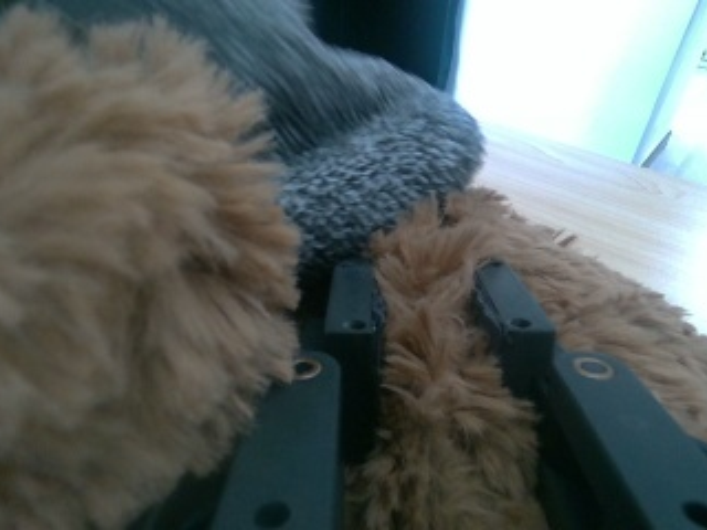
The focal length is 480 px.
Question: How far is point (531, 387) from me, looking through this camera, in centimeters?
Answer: 7.3 cm

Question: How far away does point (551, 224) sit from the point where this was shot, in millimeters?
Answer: 329 mm

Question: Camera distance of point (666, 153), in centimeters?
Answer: 194.2 cm

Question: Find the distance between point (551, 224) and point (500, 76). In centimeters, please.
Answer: 149.6 cm

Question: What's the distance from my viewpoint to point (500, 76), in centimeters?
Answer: 163.6 cm

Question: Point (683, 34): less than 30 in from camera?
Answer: no

